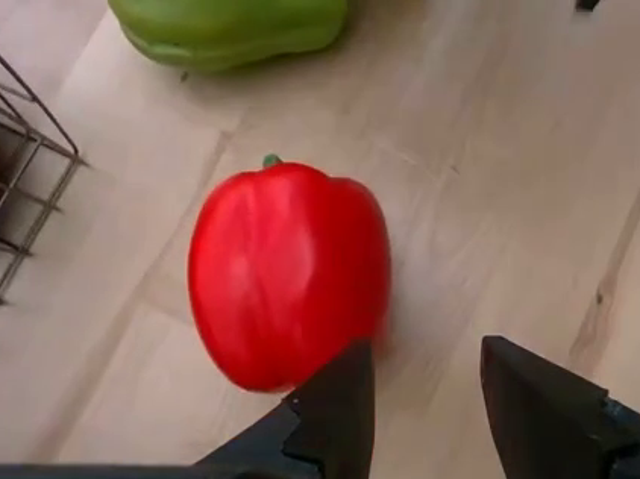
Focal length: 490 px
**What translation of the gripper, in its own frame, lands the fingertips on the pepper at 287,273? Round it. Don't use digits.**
Two inches to the left, zero inches up, two inches forward

